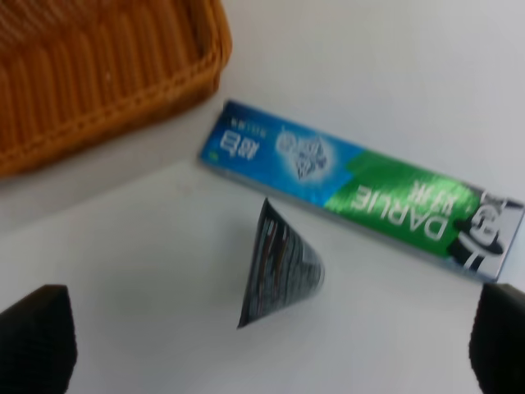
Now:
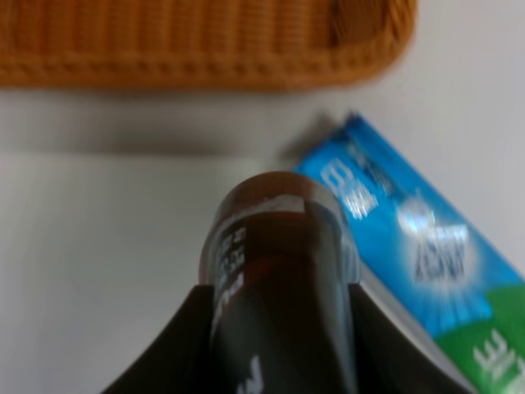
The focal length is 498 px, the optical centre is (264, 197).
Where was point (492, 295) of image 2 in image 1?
[350, 167]
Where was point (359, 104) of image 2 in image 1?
[237, 94]
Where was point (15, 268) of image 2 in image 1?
hidden
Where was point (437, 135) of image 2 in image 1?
[293, 90]
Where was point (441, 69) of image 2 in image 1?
[278, 48]
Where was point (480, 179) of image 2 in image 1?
[331, 105]
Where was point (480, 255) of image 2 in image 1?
[334, 147]
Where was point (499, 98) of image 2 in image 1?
[321, 49]
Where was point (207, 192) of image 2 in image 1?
[163, 195]
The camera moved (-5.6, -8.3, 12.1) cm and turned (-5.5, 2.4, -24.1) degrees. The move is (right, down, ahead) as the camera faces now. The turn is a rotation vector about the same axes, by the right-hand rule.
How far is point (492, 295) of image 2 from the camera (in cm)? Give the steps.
Match in image 1: (350, 167)
Lens distortion: small
Without the rotation = (350, 167) rotated by (5.5, -2.4, 24.1) degrees = (344, 154)
Disparity in x = 344 - 492 = -148 px
Pixels from centre = 344 - 264 = 80 px
Depth = (focal length * move right - pixels from centre * move ahead) / disparity = (498 * (-5.6) - 80 * 12.1) / (-148) = (-2788.8 - 968) / (-148) = -3756.8 / (-148) = 25.4 cm
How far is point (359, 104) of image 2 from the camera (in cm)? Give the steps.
Match in image 1: (237, 94)
Lens distortion: small
Without the rotation = (237, 94) rotated by (5.5, -2.4, 24.1) degrees = (271, 38)
Disparity in x = 271 - 359 = -88 px
Pixels from centre = 271 - 264 = 7 px
Depth = (focal length * move right - pixels from centre * move ahead) / disparity = (498 * (-5.6) - 7 * 12.1) / (-88) = (-2788.8 - 84.7) / (-88) = -2873.5 / (-88) = 32.7 cm
